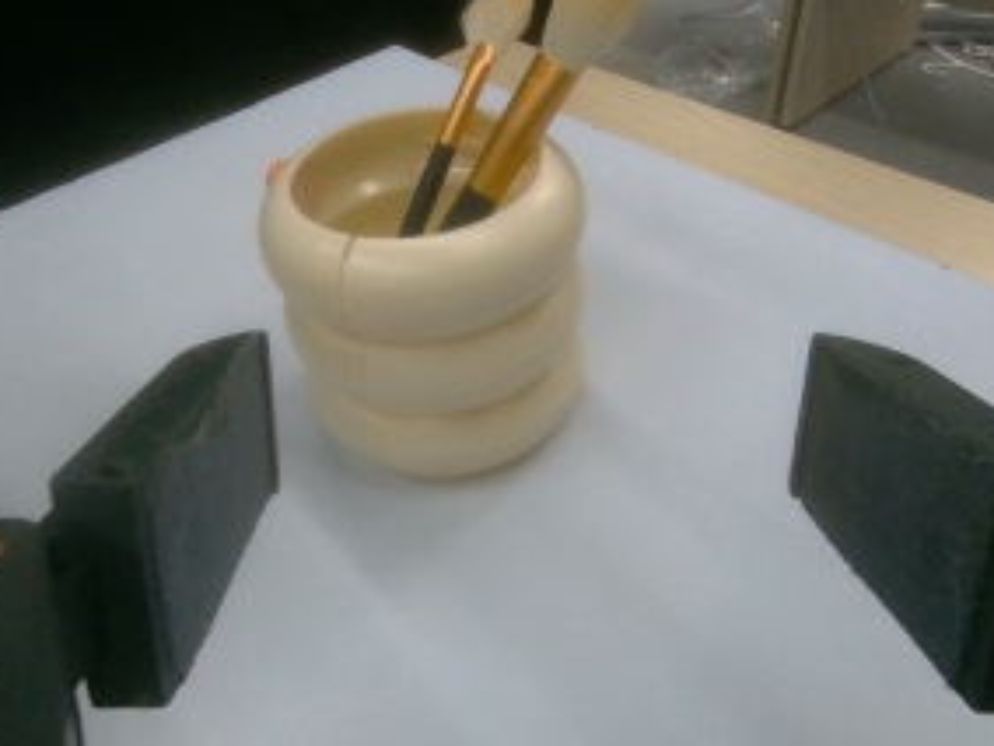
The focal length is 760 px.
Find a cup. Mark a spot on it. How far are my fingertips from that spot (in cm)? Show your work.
Where the fingertips would meet: at (524, 370), depth ≈ 11.2 cm
Cup: at (432, 316), depth ≈ 21.1 cm
Ahead = object depth - fingertip depth = 21.1 - 11.2 = 9.9 cm
Right of the fingertips ≈ -1.8 cm
Down from the fingertips ≈ -0.9 cm
Distance = √(ahead² + right² + down²) = √(9.9² + (-1.8)² + (-0.9)²) = 10.1 cm
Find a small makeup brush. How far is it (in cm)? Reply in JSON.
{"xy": [498, 12], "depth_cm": 24.5}
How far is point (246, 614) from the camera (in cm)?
23.5
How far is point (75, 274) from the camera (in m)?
0.375
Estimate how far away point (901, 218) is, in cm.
39.1
